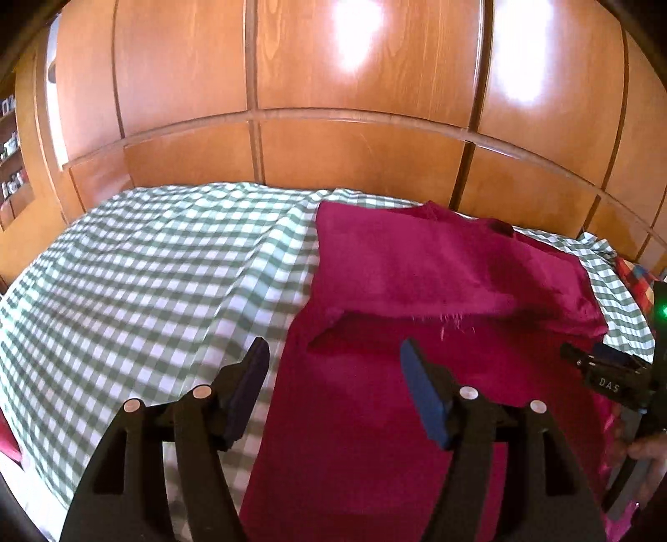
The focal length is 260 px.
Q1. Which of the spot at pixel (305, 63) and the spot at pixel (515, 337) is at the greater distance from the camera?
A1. the spot at pixel (305, 63)

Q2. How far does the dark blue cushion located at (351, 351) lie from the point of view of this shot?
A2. I can't spot any dark blue cushion.

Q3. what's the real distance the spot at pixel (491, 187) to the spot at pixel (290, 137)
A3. 40.0 cm

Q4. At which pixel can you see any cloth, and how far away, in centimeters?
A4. (375, 389), 17.9 cm

